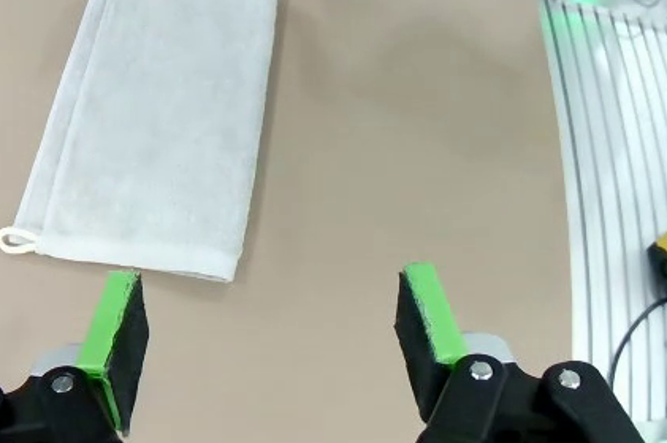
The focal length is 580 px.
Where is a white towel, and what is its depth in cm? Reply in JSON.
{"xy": [143, 166], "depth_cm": 46.8}
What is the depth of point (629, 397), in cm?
51.5
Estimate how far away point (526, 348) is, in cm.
41.2
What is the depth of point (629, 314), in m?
0.562
